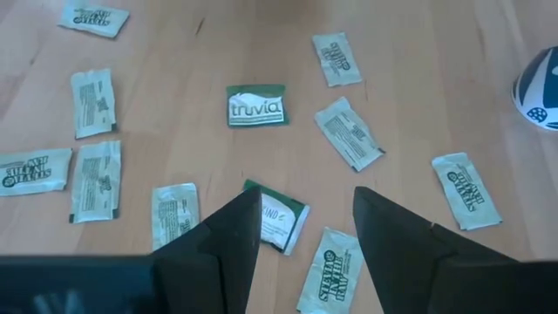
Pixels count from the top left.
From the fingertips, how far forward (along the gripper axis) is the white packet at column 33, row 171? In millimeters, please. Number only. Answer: 100
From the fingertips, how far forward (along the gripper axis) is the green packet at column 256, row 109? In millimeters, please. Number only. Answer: 145
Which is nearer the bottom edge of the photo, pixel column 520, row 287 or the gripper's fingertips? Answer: pixel column 520, row 287
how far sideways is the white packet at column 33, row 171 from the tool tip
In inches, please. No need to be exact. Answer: 8 to the left
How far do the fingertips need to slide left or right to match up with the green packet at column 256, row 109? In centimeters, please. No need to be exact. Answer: 3 to the left
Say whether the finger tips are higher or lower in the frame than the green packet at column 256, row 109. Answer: lower
